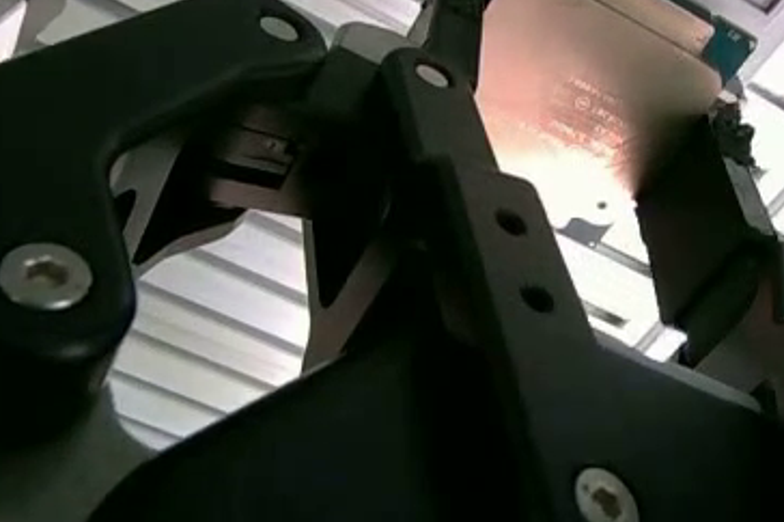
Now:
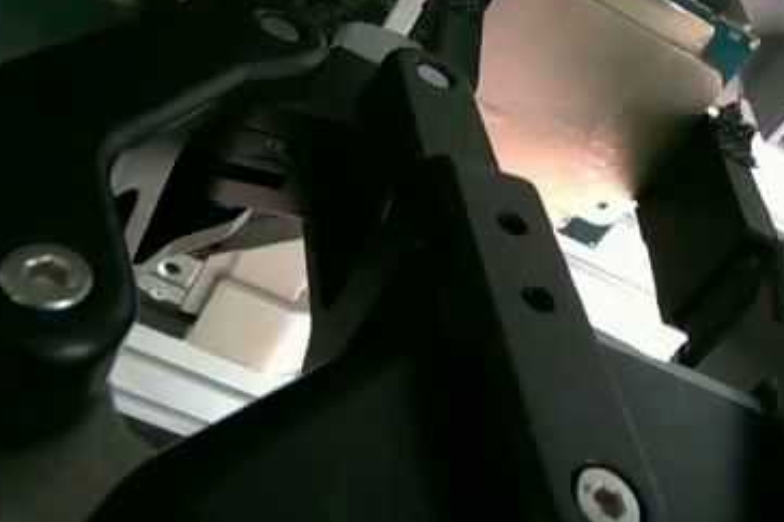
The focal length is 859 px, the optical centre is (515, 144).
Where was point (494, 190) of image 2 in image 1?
on the gripper
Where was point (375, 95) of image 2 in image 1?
on the gripper
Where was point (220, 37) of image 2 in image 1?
on the gripper
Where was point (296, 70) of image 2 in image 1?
on the gripper
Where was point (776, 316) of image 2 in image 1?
on the gripper
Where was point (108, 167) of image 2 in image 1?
on the gripper
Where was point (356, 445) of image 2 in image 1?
on the gripper
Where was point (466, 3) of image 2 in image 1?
on the gripper
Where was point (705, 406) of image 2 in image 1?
on the gripper
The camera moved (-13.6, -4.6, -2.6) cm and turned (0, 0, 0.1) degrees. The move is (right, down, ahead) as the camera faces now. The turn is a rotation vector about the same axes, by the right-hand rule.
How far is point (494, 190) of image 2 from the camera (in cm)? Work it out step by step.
Same point in image 1: it moves with the camera, so can't triangulate
Depth ≈ 8.9 cm
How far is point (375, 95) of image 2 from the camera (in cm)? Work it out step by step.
Same point in image 1: it moves with the camera, so can't triangulate
Depth ≈ 10.9 cm
